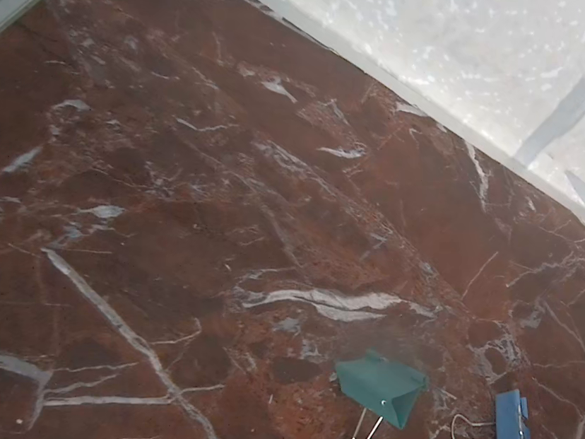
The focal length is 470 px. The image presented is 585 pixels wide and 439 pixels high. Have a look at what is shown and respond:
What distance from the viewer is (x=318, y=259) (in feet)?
1.016

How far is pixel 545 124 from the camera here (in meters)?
0.404

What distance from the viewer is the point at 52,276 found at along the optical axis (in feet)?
0.881

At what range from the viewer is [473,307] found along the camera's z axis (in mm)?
321

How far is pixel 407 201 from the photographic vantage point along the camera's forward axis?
352 mm

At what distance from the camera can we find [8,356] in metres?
0.247

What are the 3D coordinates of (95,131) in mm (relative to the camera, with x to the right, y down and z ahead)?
(-101, -41, 313)

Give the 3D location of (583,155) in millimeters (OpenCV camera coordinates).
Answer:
(269, -61, 405)

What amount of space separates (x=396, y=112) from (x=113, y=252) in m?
0.228

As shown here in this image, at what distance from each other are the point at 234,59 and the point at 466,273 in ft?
0.698

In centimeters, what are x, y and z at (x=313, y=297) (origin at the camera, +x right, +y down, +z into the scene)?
(1.3, 4.4, 29.5)

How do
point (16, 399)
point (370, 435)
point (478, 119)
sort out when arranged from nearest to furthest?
point (16, 399) → point (370, 435) → point (478, 119)

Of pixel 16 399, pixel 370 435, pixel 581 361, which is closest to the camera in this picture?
pixel 16 399

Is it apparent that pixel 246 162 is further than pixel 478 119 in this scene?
No

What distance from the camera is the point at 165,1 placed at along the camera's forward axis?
14.80 inches

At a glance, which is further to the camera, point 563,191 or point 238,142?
point 563,191

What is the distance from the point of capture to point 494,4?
14.15 inches

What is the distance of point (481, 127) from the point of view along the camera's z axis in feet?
1.418

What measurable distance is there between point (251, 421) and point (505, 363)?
17.7 centimetres

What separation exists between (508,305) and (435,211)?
88 mm

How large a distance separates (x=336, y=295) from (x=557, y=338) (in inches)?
7.18

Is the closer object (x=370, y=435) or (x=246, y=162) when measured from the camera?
(x=370, y=435)

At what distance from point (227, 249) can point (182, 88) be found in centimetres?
10.7
